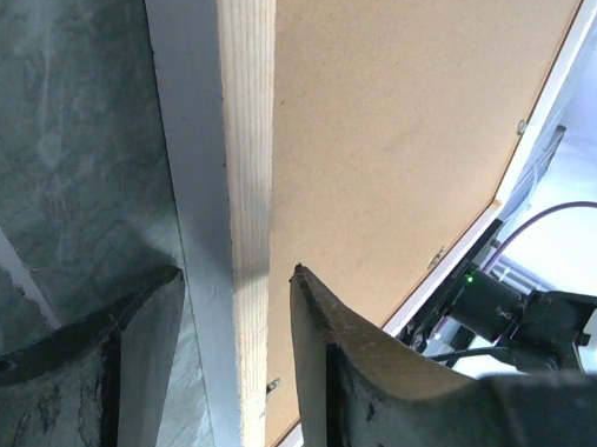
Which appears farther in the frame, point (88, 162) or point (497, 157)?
point (497, 157)

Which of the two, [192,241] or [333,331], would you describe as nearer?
[333,331]

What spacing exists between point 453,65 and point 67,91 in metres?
0.19

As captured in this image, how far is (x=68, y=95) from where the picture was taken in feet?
0.29

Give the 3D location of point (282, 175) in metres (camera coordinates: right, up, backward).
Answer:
(-0.006, 0.015, -0.162)

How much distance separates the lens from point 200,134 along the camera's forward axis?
0.11 meters

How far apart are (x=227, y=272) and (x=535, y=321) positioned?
47.9 centimetres

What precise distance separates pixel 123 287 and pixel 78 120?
0.05 metres

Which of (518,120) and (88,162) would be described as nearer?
(88,162)

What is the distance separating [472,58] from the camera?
0.25m

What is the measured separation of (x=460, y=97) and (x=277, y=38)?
16.9cm

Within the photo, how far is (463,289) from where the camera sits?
57.1 cm

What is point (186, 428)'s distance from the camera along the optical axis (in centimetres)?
21.6

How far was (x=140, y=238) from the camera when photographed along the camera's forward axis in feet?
0.42

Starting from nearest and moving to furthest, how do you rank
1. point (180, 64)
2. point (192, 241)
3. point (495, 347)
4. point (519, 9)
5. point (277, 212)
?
point (180, 64), point (192, 241), point (277, 212), point (519, 9), point (495, 347)

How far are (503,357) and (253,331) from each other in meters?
0.45

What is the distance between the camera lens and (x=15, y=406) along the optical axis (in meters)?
0.05

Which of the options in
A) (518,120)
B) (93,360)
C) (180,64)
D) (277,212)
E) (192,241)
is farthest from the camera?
(518,120)

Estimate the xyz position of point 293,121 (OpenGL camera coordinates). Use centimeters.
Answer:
(-0.2, 3.0, -15.2)

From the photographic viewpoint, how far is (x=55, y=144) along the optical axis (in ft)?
0.30

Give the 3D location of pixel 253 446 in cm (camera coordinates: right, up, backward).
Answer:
(-2.2, -10.5, -24.0)

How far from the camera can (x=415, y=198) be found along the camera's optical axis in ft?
0.96
